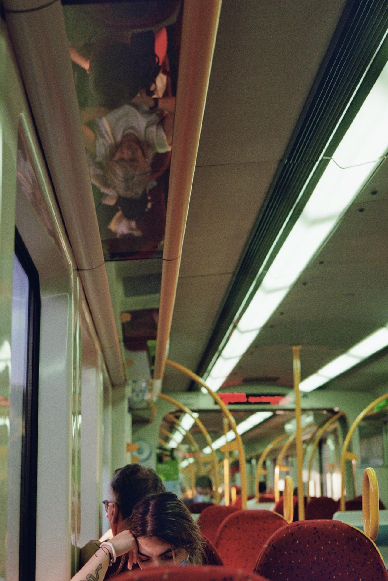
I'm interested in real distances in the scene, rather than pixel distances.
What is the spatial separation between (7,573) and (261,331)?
5.99 metres

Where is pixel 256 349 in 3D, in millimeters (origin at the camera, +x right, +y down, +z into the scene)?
(891, 839, 9375)

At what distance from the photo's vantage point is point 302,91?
3068mm

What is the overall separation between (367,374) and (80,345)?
8888 mm

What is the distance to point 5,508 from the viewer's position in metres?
1.33

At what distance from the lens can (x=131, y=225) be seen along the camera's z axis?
2775 mm

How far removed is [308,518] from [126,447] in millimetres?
3112

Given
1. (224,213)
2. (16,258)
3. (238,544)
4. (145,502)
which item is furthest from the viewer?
(224,213)

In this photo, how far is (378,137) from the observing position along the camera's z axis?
3418mm

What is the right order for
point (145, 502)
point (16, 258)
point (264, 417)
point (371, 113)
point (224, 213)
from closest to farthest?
point (145, 502)
point (16, 258)
point (371, 113)
point (224, 213)
point (264, 417)

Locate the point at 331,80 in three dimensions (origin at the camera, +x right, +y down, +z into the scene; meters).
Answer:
(0.62, -0.95, 2.95)

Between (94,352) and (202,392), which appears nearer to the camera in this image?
(94,352)

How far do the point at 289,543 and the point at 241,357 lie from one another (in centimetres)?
754

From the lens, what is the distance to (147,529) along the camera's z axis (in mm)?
1926

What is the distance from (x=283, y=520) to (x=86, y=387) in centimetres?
191

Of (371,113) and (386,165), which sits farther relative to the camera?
(386,165)

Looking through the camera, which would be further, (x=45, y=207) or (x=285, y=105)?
(x=285, y=105)

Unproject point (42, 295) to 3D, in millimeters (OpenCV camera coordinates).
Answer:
(-672, 24, 2904)

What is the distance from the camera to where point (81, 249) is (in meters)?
2.77

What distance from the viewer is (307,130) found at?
3346 millimetres

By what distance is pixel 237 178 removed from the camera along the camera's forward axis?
3.90 meters

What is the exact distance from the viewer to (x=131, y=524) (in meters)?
1.99

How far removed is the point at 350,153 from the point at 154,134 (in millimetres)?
1893
